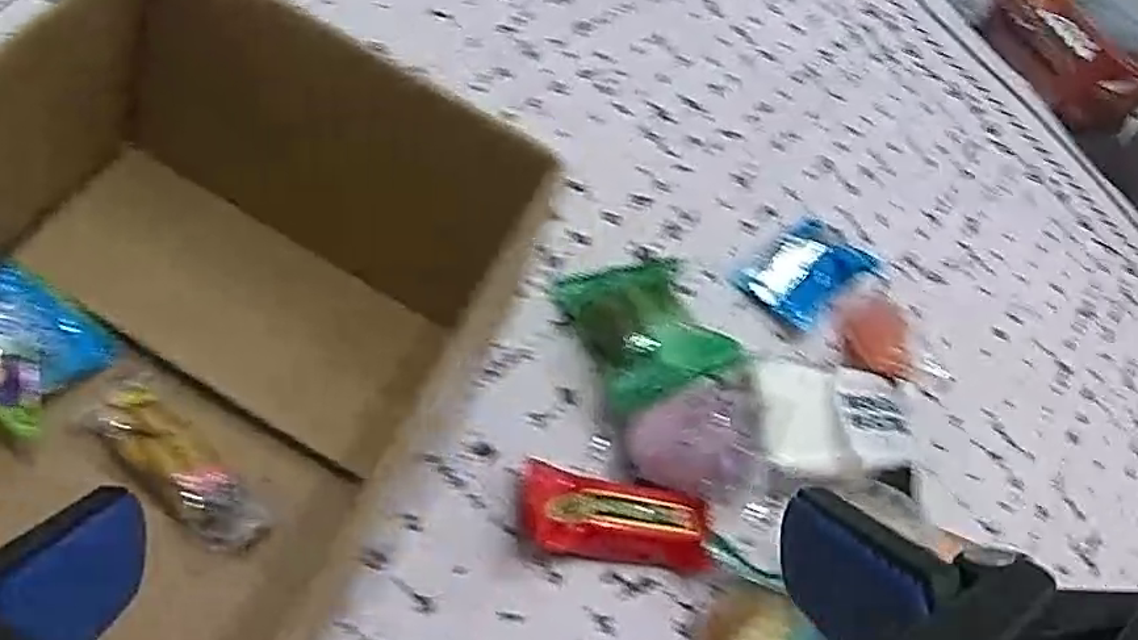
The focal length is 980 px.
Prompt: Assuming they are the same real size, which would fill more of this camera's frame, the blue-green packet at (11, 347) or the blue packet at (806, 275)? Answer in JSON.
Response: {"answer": "the blue-green packet"}

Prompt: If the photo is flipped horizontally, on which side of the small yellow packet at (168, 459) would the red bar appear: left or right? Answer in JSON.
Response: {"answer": "left"}

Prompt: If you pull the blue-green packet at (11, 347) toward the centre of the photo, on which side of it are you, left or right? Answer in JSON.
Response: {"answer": "right"}

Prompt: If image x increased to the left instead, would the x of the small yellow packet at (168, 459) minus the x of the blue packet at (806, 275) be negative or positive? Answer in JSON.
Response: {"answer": "positive"}

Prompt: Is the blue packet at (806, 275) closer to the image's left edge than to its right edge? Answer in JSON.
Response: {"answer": "no"}

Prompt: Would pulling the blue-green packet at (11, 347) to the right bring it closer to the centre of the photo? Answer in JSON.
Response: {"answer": "yes"}

